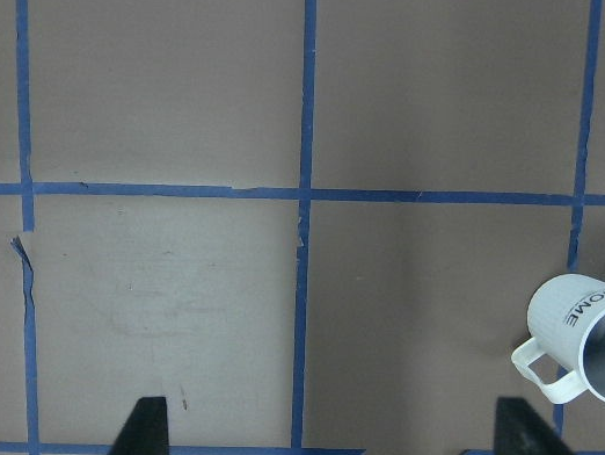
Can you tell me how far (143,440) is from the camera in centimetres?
12.2

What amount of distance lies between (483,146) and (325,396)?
265mm

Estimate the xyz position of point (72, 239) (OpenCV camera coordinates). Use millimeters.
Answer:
(-204, 11, 470)

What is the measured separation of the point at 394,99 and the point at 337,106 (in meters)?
0.049

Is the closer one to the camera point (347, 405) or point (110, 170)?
point (110, 170)

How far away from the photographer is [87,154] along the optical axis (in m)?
0.461

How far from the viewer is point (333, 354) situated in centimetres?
49.3

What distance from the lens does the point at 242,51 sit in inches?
17.94

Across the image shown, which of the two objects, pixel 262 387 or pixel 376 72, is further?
pixel 262 387

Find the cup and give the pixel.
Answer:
(597, 338)

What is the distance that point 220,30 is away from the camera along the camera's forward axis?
453 mm

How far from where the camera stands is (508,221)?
1.586 feet

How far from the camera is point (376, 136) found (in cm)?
46.9

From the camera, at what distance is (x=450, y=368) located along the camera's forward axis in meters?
0.499

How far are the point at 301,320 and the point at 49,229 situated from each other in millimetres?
239

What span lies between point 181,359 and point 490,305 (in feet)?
0.933

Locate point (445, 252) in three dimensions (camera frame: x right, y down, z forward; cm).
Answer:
(12.8, 2.2, 48.5)
